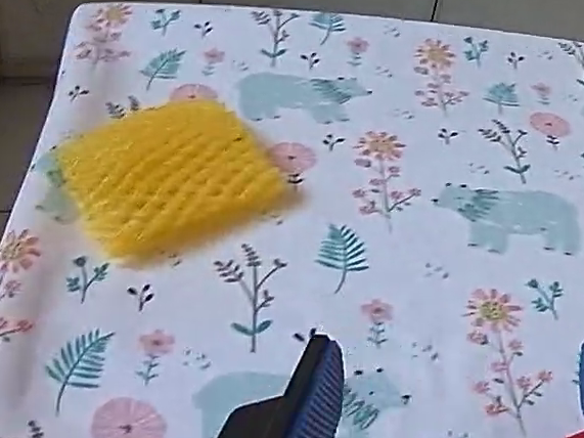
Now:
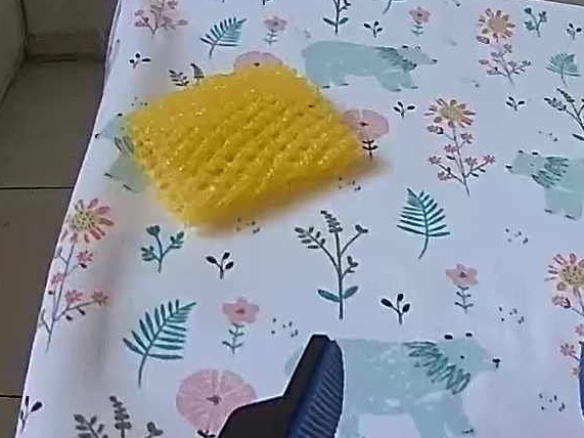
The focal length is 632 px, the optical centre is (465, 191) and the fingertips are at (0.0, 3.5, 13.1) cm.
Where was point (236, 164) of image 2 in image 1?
[159, 197]
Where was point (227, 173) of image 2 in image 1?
[149, 206]
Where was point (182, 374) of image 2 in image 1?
[98, 401]
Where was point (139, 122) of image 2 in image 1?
[69, 155]
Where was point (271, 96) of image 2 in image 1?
[197, 130]
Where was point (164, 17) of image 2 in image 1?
[106, 49]
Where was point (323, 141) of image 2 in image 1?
[246, 175]
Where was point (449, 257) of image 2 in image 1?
[366, 292]
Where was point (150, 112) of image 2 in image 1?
[81, 145]
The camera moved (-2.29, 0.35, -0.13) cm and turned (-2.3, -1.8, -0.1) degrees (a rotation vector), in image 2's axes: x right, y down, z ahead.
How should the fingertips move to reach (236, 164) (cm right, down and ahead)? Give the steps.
Same point in image 1: (159, 197)
Lens distortion: too large to triangulate
Depth by eye ≈ 20.9 cm
Right of the camera ≈ -7.9 cm
Down from the camera ≈ -1.0 cm
Offset = (right, down, depth) - fingertips = (-7.9, -1.0, 20.9) - (0.0, 3.5, 13.1) = (-7.9, -4.5, 7.8) cm
If I closed now, would that point be between the fingertips? no
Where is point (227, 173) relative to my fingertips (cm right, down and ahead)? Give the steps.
Same point in image 1: (149, 206)
Lens distortion: too large to triangulate
Depth by eye ≈ 20.6 cm
Right of the camera ≈ -8.2 cm
Down from the camera ≈ -0.6 cm
Offset = (right, down, depth) - fingertips = (-8.2, -0.6, 20.6) - (0.0, 3.5, 13.1) = (-8.2, -4.1, 7.5) cm
If I closed now, would that point be between the fingertips? no
